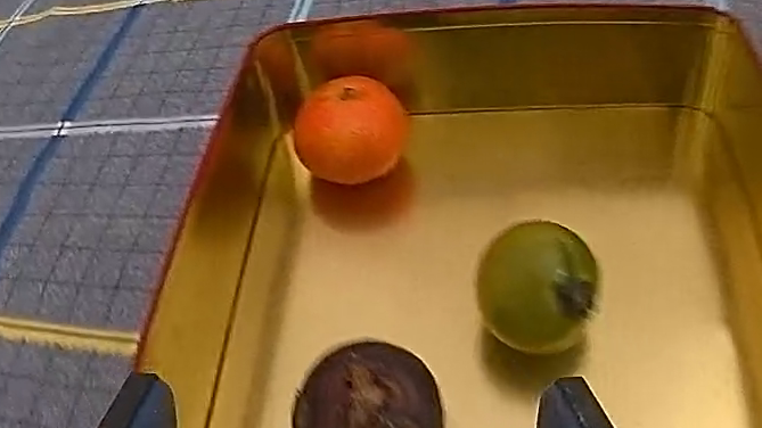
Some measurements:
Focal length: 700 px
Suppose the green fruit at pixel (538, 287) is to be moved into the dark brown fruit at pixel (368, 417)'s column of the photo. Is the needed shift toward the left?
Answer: yes
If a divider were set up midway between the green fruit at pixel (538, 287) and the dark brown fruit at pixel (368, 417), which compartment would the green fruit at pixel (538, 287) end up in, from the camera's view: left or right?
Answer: right
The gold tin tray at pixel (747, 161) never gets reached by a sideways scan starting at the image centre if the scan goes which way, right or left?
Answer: left
